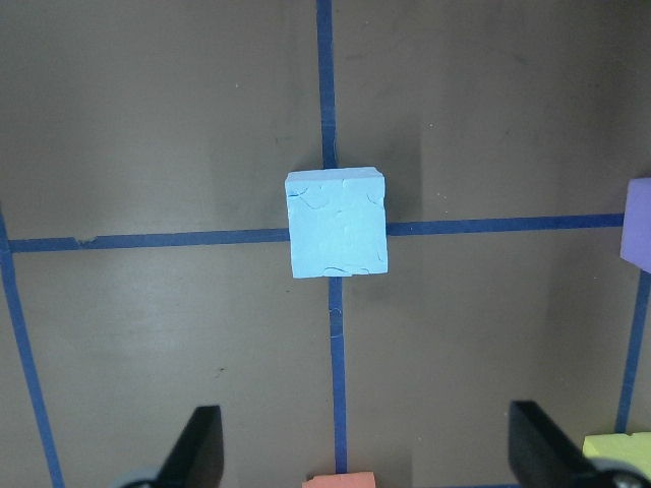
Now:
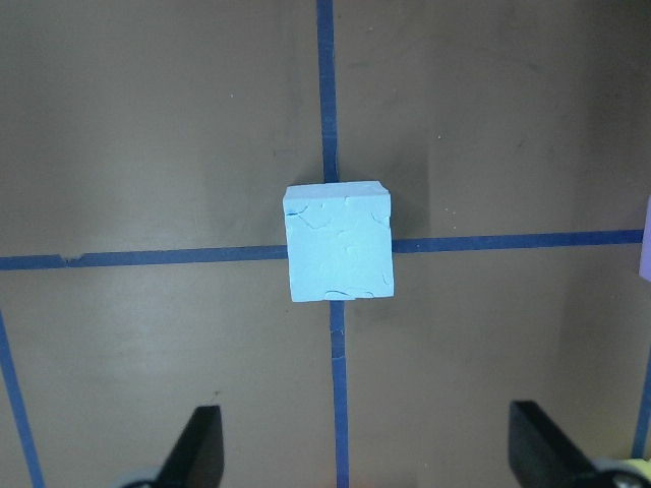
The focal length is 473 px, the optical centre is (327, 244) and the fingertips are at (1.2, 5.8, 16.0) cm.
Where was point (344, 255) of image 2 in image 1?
[342, 234]
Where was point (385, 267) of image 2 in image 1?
[379, 246]
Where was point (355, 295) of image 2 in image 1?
[352, 271]
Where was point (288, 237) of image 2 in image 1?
[290, 217]
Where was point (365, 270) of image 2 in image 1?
[361, 248]
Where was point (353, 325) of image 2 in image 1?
[350, 304]
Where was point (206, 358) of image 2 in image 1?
[212, 336]
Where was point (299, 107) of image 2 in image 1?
[300, 97]
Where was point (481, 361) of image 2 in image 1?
[472, 339]
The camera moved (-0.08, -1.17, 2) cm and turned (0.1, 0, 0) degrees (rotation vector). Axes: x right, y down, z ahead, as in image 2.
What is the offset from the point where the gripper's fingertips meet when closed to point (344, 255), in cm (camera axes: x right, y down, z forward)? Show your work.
Same point in image 1: (342, 234)
Lens distortion: small
Without the rotation = (342, 234) rotated by (-0.1, 0, 0) degrees = (342, 235)
Disparity in y = 235 - 255 = -20 px
Pixels from centre = 235 - 244 = -9 px
Depth = (focal length * move down - pixels from centre * move ahead) / disparity = (473 * (-1.17) - (-9) * 2) / (-20) = (-553.41 - (-18)) / (-20) = -535.41 / (-20) = 26.8 cm
Right of the camera = (x - centre x) * depth / focal length = (344 - 327) * 26.8 / 473 = 1.0 cm
Down from the camera = (y - centre y) * depth / focal length = (255 - 244) * 26.8 / 473 = 0.6 cm
From the fingertips = (right, down, depth) - fingertips = (1.0, 0.6, 26.8) - (1.2, 5.8, 16.0) = (-0.2, -5.2, 10.8) cm
If I closed now, would that point be between the fingertips? no
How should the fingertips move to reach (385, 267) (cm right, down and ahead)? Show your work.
Same point in image 1: (379, 246)
Lens distortion: small
Without the rotation = (379, 246) rotated by (-0.1, 0, 0) degrees = (379, 247)
Disparity in y = 247 - 267 = -20 px
Pixels from centre = 247 - 244 = 3 px
Depth = (focal length * move down - pixels from centre * move ahead) / disparity = (473 * (-1.17) - 3 * 2) / (-20) = (-553.41 - 6) / (-20) = -559.41 / (-20) = 28.0 cm
Right of the camera = (x - centre x) * depth / focal length = (385 - 327) * 28.0 / 473 = 3.4 cm
Down from the camera = (y - centre y) * depth / focal length = (267 - 244) * 28.0 / 473 = 1.4 cm
From the fingertips = (right, down, depth) - fingertips = (3.4, 1.4, 28.0) - (1.2, 5.8, 16.0) = (2.2, -4.4, 12.0) cm
If I closed now, would that point be between the fingertips? no
